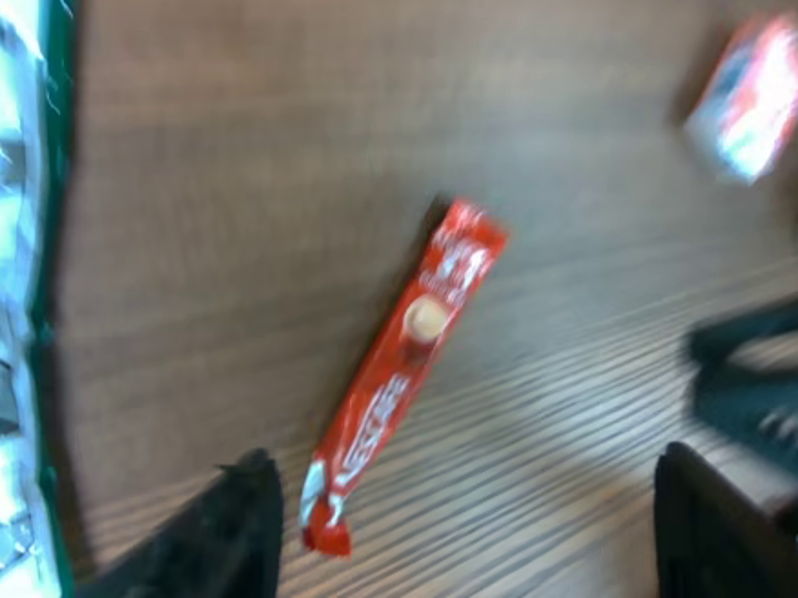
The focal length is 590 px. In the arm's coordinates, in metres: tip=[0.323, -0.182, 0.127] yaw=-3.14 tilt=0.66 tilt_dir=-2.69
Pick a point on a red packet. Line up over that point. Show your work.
Red packet: pixel (401, 371)
Where the gripper would land: (253, 302)
Offset right in the image ≈ 0.054 m
Offset up in the image ≈ -0.034 m
Image right, in the arm's axes = (cos(yaw), sin(yaw)) = (cos(-3.14), sin(-3.14)) = (-1.000, -0.002)
Image up, in the arm's axes = (-sin(yaw), cos(yaw)) = (0.002, -1.000)
Move = offset right × image right + offset up × image up = 0.054 × (-1.000, -0.002) + (-0.034) × (0.002, -1.000) = (-0.054, 0.034) m
Goal = tip + move = (0.323, -0.182) + (-0.054, 0.034) = (0.269, -0.148) m
Length of the move = √((-0.054)² + 0.034²) = 0.064 m
Lined up before moving (within 0.02 m)? 0.064 ≥ 0.02, so no
